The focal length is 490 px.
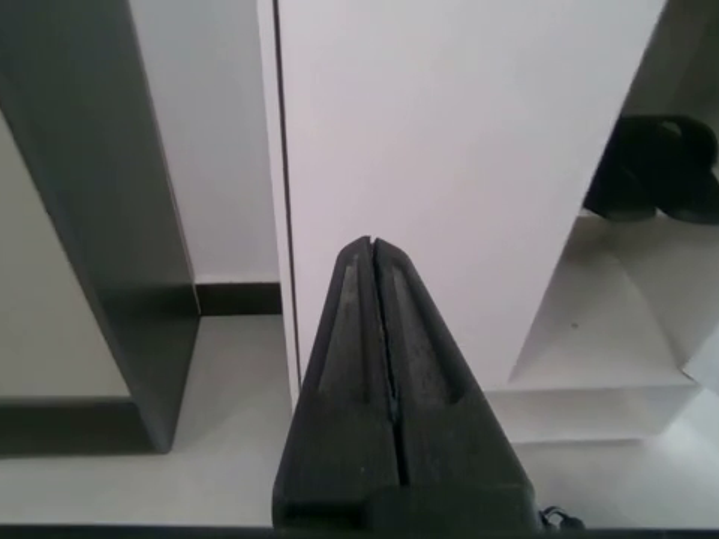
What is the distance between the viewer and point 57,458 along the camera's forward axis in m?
0.626

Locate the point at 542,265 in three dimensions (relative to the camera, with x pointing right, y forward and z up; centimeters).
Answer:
(16.4, 45.6, 0.3)

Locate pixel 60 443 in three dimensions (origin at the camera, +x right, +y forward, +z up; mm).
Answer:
(-387, 612, -226)

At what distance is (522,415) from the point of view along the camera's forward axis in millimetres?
680

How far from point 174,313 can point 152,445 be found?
17.3 cm

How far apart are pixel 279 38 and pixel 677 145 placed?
0.472 m

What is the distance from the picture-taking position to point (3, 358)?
482 mm

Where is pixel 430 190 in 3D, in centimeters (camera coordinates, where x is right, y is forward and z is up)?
(5.4, 38.8, 6.1)

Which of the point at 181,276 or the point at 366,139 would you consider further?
the point at 181,276

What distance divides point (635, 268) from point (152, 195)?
2.176 ft

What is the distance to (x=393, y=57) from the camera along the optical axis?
31.7 centimetres

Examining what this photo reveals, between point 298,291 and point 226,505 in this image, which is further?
point 226,505

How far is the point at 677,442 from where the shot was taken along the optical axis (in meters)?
0.705

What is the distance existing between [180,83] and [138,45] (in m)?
0.059

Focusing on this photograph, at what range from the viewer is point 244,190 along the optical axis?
69.1cm

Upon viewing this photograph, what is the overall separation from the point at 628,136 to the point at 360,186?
38.2 centimetres

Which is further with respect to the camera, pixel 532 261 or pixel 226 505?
pixel 226 505

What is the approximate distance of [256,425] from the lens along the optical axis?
68.1 centimetres

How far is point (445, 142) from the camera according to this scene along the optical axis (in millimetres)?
361

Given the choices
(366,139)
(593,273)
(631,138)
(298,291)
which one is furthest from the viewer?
(593,273)

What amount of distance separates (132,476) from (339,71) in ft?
1.870

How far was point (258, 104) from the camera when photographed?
61.1 cm

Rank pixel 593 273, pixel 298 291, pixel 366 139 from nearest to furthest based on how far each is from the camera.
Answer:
pixel 366 139
pixel 298 291
pixel 593 273
